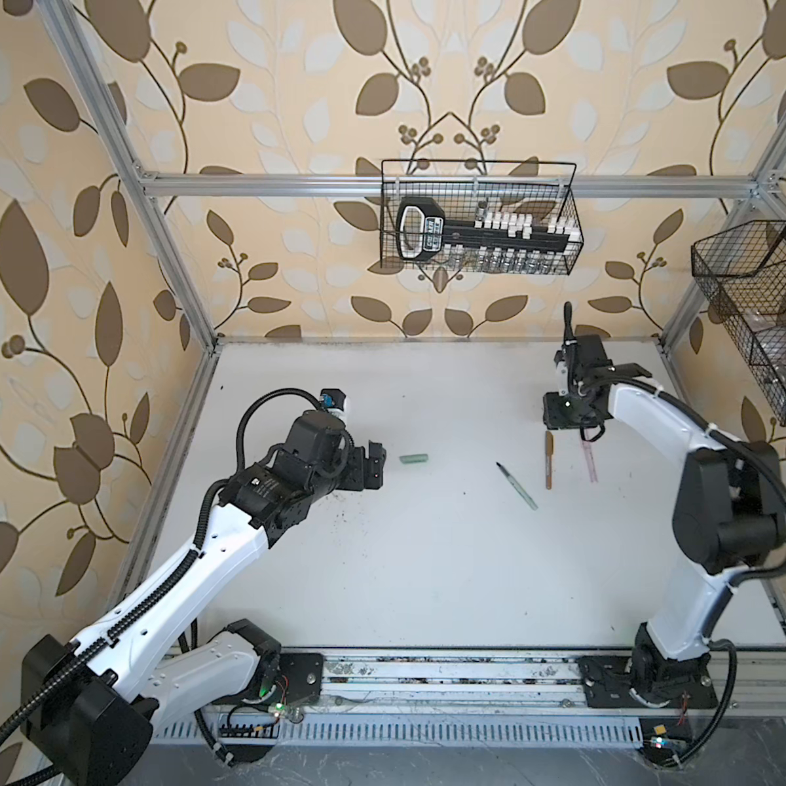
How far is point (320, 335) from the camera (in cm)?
125.9
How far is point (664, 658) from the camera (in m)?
0.639
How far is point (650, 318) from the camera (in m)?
1.211
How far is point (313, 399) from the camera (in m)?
0.689
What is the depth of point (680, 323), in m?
1.180
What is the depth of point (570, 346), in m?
0.785
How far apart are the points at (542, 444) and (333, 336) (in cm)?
59.0
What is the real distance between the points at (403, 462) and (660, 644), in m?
0.533
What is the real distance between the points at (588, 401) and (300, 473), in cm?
42.4
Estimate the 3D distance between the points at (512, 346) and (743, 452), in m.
0.736
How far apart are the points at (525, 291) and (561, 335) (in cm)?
18.1
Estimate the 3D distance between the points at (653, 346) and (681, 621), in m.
0.780
